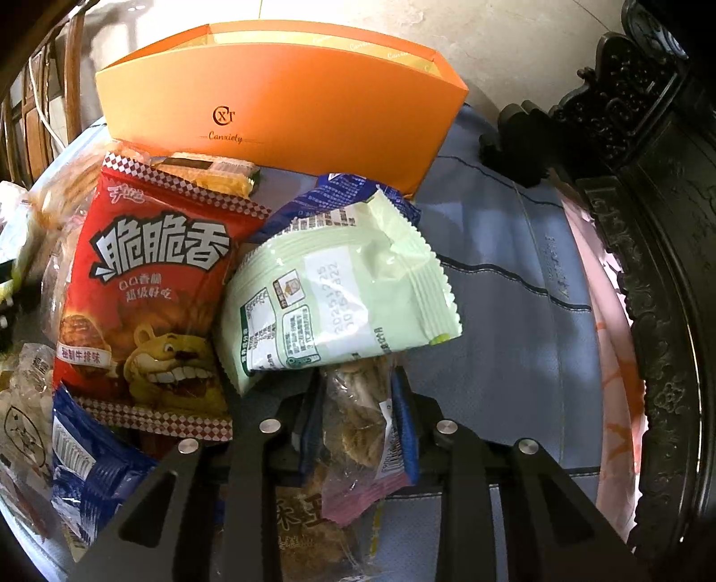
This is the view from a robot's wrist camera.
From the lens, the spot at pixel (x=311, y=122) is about 0.173 metres away.
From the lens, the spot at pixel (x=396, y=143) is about 0.183 metres away.
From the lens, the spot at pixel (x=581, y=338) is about 0.212 metres away.
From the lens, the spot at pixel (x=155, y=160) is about 0.187 metres away.
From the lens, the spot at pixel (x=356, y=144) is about 0.189 metres away.
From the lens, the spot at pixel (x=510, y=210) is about 0.276 metres away.
